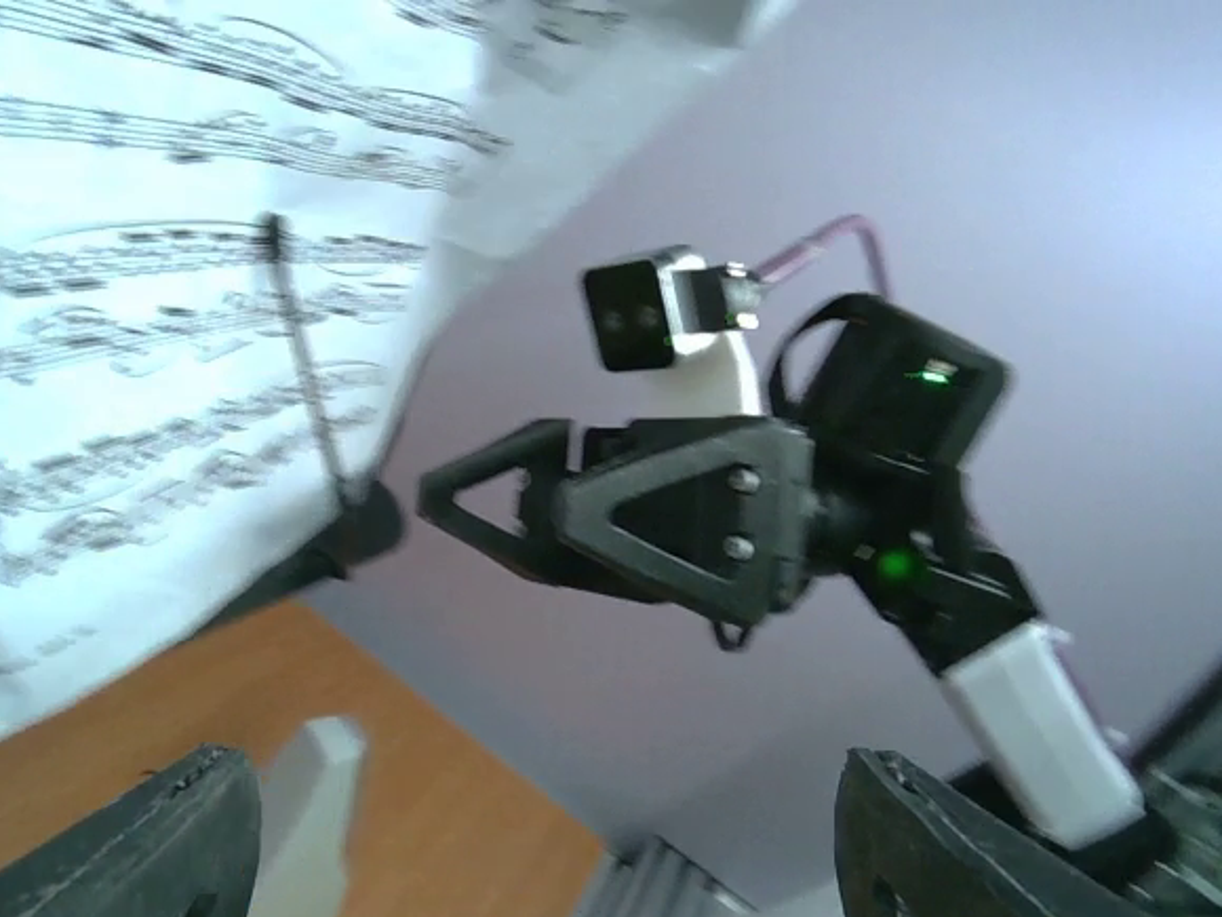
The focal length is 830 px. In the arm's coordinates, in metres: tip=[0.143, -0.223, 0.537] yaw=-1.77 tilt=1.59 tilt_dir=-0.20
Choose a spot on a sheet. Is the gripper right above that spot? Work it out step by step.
Sheet: pixel (95, 454)
Spot straight below the gripper: below the image
Offset right in the image: about -0.094 m
Offset up in the image: about 0.100 m
Image right, in the arm's axes = (cos(yaw), sin(yaw)) = (cos(-1.77), sin(-1.77)) = (-0.198, -0.980)
Image up, in the arm's axes = (-sin(yaw), cos(yaw)) = (0.980, -0.198)
Move = offset right * image right + offset up * image up = -0.094 * (-0.198, -0.980) + 0.100 * (0.980, -0.198) = (0.117, 0.072) m
New position = tip + move = (0.143, -0.223) + (0.117, 0.072) = (0.260, -0.151) m
Length of the move = sqrt(0.117^2 + 0.072^2) = 0.137 m
Lined up (within 0.02 m)? 0.137 >= 0.02, so no
